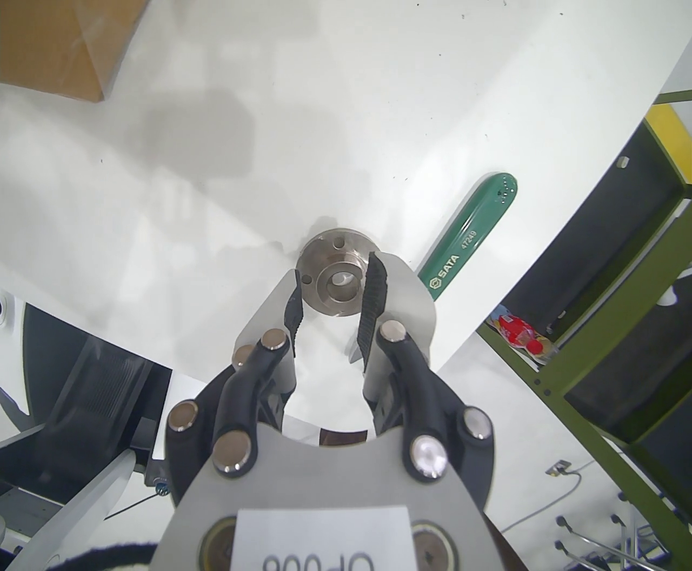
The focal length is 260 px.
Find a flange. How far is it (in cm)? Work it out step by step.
Pixel: (326, 258)
Edge pixels: (321, 313), (345, 228)
Size in the image = √((345 − 321)² + (313 − 228)²) = 88 px
True size ≈ 5.1 cm
Distance = focal length × true size / size in the image = 260 × 5.1 / 88 = 15.1 cm
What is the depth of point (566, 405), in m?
0.40
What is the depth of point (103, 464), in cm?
51.6
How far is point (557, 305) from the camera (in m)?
0.78
